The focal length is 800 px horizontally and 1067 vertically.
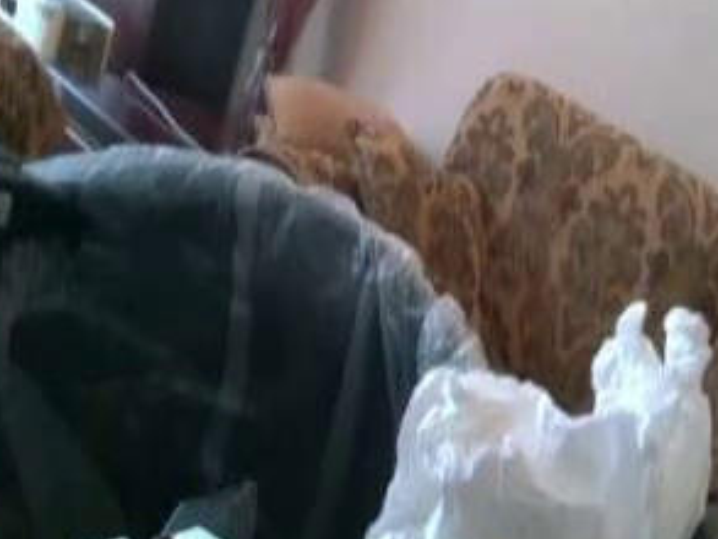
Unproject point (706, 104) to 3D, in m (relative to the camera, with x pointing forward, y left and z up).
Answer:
(1.967, -0.882, 0.314)

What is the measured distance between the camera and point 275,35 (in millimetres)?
2608

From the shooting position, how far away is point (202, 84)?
2.946 meters

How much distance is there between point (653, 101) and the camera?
2049 millimetres

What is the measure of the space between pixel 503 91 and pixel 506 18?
0.398 metres

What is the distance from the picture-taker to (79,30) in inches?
97.17

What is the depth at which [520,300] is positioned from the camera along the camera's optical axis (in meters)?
1.867

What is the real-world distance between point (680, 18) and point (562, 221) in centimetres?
56.5

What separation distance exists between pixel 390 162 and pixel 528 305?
45.3 centimetres

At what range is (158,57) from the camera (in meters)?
2.770

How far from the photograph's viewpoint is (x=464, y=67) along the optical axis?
240.2 cm

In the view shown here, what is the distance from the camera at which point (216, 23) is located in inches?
114.06

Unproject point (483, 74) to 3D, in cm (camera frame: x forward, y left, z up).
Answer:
(235.9, -37.4, 43.7)

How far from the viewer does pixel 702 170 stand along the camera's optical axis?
1969mm

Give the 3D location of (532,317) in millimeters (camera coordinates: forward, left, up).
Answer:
(1846, -406, -83)
